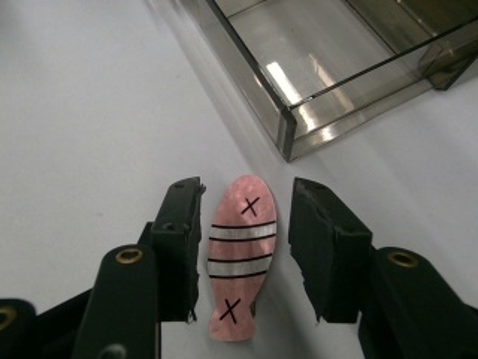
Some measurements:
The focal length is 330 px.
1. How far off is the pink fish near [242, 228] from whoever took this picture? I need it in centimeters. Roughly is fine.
About 11 centimeters
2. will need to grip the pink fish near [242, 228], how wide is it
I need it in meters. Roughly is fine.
About 0.02 meters
